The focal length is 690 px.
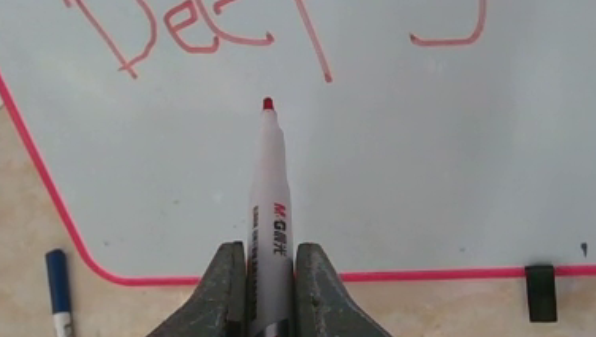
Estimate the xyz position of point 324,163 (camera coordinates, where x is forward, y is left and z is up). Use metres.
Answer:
(0.327, -0.012, 0.002)

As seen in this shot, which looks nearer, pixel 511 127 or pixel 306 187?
pixel 511 127

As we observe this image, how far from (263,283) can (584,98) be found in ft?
0.689

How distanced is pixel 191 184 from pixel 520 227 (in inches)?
6.44

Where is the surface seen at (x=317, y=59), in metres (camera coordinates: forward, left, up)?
(0.297, -0.008, 0.047)

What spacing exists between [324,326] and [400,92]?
215mm

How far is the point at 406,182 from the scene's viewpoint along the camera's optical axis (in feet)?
1.057

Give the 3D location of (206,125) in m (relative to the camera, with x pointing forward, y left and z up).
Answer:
(0.331, 0.044, 0.021)

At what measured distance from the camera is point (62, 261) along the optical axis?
0.448m

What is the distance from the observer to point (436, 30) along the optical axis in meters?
0.277

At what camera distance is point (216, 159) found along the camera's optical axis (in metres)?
0.341

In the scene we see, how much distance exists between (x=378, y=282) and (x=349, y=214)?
0.057 m

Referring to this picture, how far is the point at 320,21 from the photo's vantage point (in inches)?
11.27

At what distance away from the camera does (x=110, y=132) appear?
0.348m

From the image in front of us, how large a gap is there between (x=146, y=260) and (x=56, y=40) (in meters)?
0.135

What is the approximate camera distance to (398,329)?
0.368 meters

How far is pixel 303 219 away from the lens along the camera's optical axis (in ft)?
1.142

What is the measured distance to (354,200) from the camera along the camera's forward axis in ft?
1.096

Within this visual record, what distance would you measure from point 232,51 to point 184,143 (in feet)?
0.194

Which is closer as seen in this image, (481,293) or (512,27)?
(512,27)

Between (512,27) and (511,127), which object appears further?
(511,127)

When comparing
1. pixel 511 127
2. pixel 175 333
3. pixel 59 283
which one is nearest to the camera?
pixel 175 333

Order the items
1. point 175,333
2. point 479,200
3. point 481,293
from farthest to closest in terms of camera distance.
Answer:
point 481,293 > point 479,200 > point 175,333
